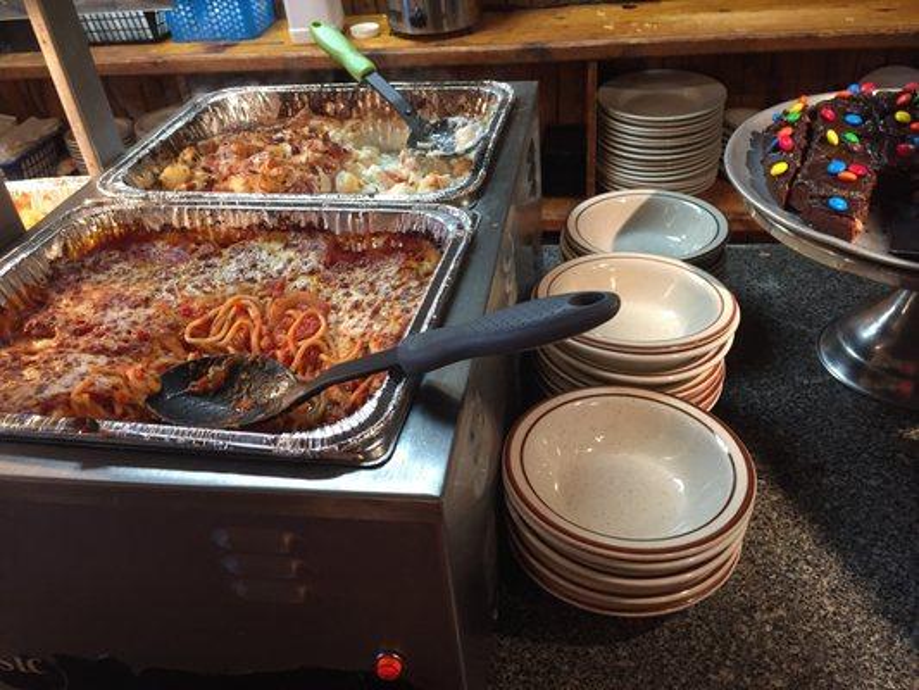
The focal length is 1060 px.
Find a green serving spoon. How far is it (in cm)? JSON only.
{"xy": [418, 126], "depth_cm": 117.1}
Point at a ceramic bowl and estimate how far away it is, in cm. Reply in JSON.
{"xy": [626, 564], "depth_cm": 78.0}
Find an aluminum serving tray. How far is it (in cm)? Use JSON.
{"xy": [319, 102], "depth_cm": 126.8}
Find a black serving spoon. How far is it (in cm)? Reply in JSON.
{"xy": [412, 354], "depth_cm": 73.0}
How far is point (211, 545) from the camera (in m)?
0.721
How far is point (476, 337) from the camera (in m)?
0.706
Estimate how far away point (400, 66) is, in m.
1.572
